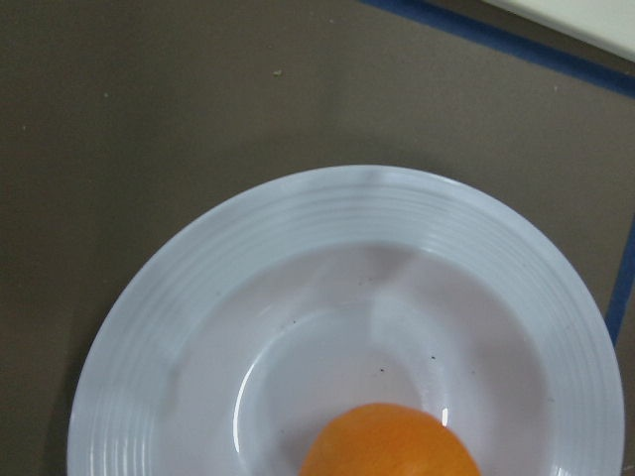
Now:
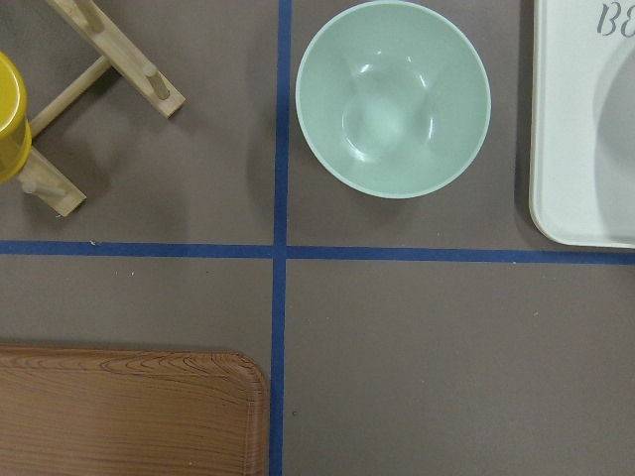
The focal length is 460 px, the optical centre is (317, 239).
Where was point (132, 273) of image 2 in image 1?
out of view
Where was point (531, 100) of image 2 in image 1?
out of view
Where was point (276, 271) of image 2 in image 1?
out of view
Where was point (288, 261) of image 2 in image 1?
out of view
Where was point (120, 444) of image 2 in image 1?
out of view
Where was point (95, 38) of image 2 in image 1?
out of view
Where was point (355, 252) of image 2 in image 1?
out of view
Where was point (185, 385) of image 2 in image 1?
out of view
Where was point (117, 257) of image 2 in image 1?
out of view
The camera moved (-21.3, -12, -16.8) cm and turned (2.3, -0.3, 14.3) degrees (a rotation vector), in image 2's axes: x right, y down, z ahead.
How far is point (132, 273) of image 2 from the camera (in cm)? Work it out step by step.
Match in image 1: out of view, so can't triangulate
Depth by eye ≈ 34.3 cm
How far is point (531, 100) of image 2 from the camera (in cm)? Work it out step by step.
Match in image 1: out of view, so can't triangulate
Depth by eye ≈ 38.0 cm
